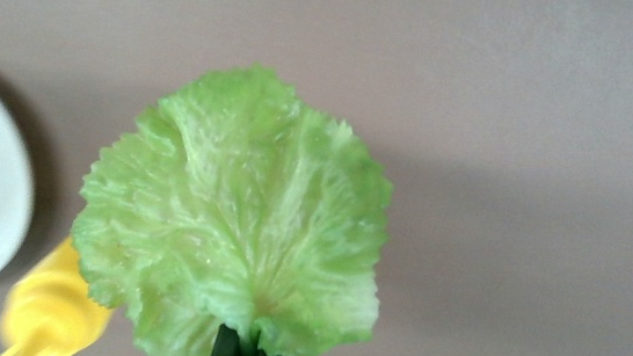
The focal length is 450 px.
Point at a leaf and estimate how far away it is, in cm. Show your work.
Location: (234, 220)
Endpoints: (73, 226), (386, 207)
Size in the image = sqrt((386 - 73)^2 + (226 - 207)^2) = 314 px
Physical size ≈ 11.0 cm
Distance from the camera = focal length * physical size / size in the image = 450 * 11.0 / 314 = 15.8 cm
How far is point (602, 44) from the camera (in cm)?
30.0
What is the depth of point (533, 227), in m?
0.336
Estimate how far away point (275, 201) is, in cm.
14.8
